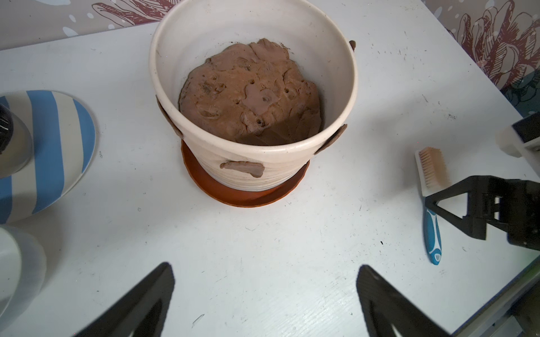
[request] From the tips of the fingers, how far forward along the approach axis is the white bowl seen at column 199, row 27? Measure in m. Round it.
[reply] 0.21
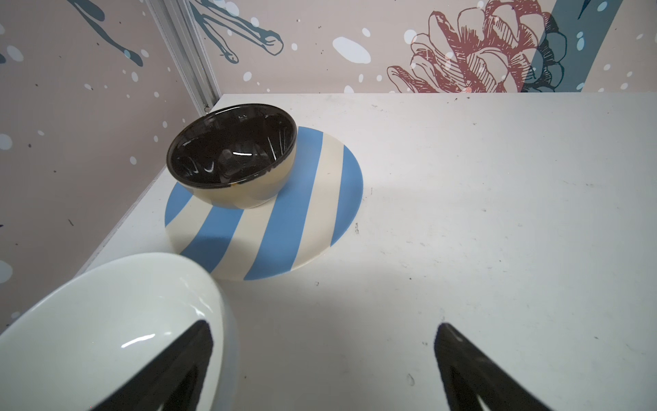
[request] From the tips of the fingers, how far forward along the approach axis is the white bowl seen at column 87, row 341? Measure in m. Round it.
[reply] 0.02
